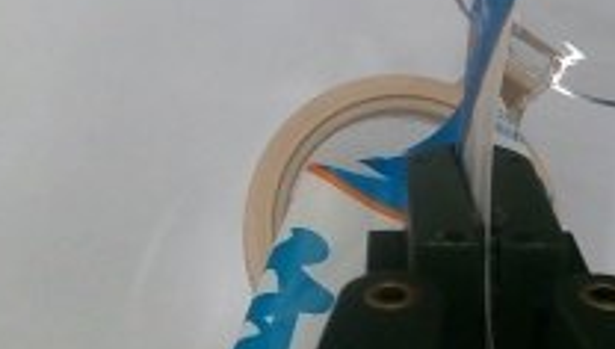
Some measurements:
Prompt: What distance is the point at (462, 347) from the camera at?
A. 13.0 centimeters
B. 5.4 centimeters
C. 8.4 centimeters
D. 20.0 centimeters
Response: C

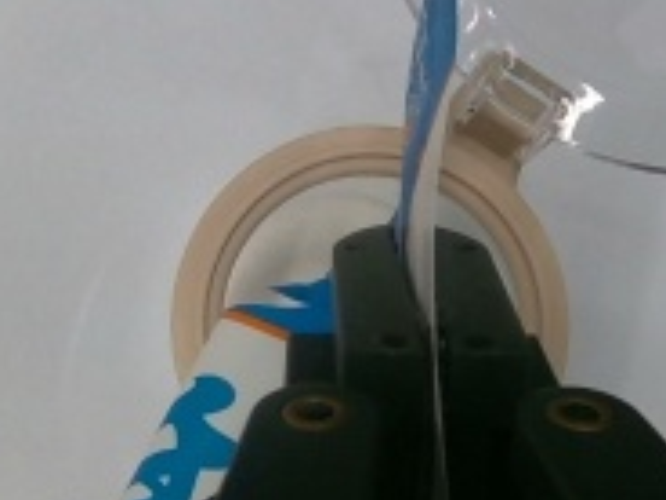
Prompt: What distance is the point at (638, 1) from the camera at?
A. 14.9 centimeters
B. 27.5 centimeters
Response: B

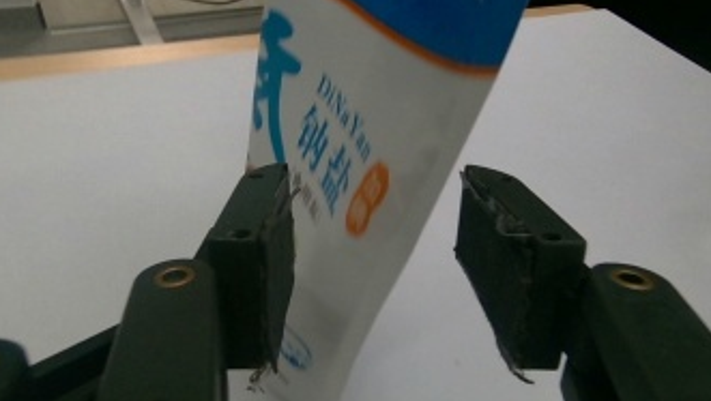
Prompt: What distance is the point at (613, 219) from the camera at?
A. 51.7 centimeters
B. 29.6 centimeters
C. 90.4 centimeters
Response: B

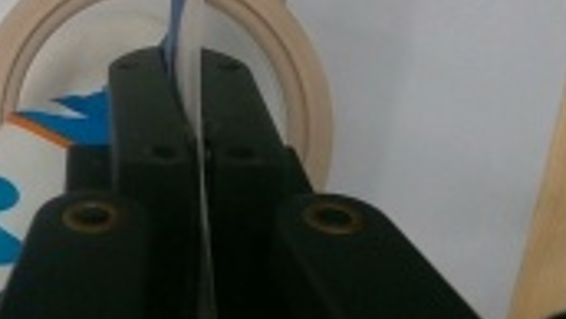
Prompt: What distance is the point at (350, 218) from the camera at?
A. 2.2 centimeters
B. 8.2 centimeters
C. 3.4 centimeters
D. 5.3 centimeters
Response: B

